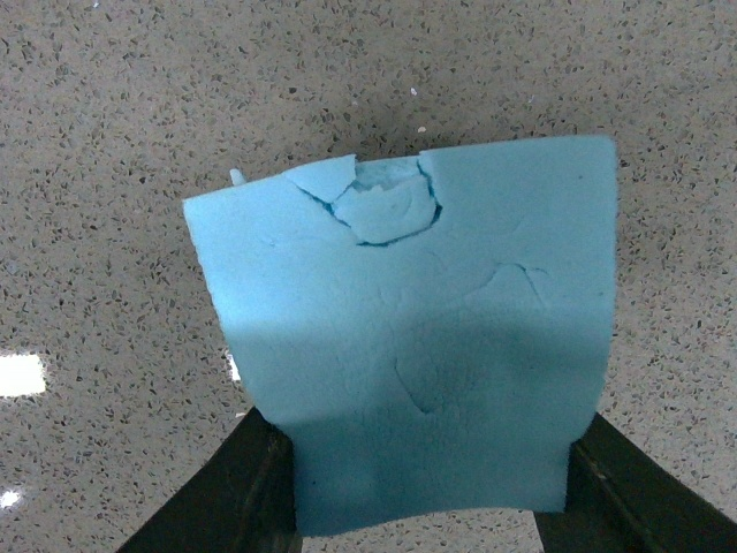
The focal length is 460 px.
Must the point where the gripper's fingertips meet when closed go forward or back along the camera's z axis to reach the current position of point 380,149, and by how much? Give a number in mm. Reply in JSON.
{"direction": "forward", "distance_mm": 88}

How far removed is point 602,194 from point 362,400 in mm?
47

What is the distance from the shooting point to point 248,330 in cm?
7.2

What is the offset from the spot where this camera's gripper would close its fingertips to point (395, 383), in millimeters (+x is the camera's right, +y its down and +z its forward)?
(-6, -3, -30)

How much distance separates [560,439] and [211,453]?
169 millimetres

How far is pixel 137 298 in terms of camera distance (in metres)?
0.192

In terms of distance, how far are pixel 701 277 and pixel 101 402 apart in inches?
10.48

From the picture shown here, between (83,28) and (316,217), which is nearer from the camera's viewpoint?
(316,217)

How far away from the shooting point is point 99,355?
0.635ft

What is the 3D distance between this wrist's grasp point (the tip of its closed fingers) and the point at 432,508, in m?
0.032

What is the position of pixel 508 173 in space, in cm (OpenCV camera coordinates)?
(2.0, -1.6, 6.6)

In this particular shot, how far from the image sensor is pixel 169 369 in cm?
19.6

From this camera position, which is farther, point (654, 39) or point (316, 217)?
point (654, 39)

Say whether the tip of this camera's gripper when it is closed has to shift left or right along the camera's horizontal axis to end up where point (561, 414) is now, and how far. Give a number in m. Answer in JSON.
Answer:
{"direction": "right", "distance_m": 0.022}

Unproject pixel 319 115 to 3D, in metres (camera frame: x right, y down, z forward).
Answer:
(-0.020, -0.069, 0.188)

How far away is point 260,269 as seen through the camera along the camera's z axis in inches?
2.73

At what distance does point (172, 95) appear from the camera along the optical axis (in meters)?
0.184

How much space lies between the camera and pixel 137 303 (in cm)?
19.2

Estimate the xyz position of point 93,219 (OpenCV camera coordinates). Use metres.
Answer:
(-0.112, -0.026, 0.187)

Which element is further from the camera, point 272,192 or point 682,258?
point 682,258

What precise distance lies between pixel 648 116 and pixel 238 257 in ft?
0.653

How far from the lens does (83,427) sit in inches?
7.73

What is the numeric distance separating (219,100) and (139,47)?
37mm

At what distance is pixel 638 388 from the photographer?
203 millimetres
